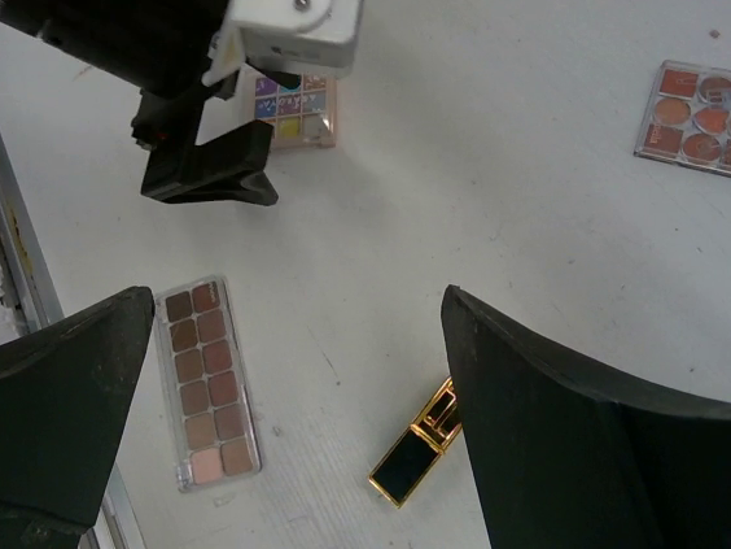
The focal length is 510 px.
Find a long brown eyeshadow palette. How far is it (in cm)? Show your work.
Position in the image: (201, 361)
Edges: (184, 286), (221, 482)
Apparent size = sqrt((221 - 184)^2 + (482 - 286)^2) = 199 px
Real size: about 13.0 cm
Depth = focal length * real size / apparent size = 510 * 13.0 / 199 = 33.3 cm
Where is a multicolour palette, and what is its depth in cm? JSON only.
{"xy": [687, 123], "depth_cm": 30.8}
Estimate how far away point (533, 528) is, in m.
0.090
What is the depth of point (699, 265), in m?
0.285
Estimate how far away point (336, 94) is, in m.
0.381
